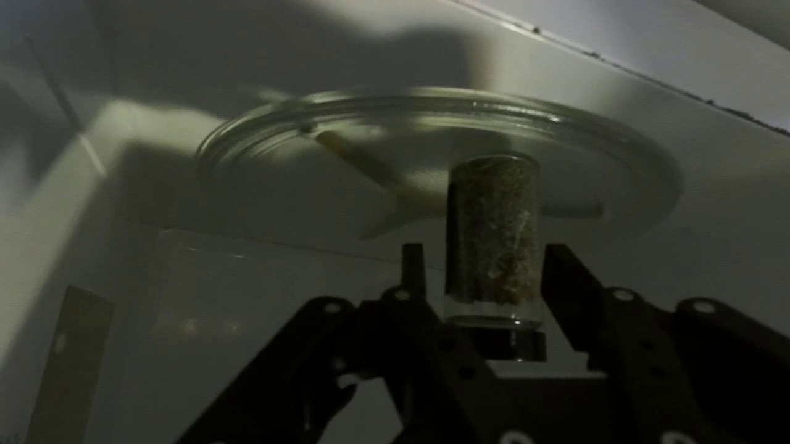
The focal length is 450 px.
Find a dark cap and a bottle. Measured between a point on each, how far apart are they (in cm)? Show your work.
Dark cap: at (512, 345), depth ≈ 19.0 cm
Bottle: at (494, 240), depth ≈ 20.7 cm
Offset in the image plane ≈ 4.4 cm
Depth offset = 20.7 - 19.0 = 1.7 cm
Total distance = √(offset in the image plane² + depth offset²) = √(4.4² + 1.7²) = 4.7 cm
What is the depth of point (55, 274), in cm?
16.4
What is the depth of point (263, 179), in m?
0.261
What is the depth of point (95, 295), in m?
0.223
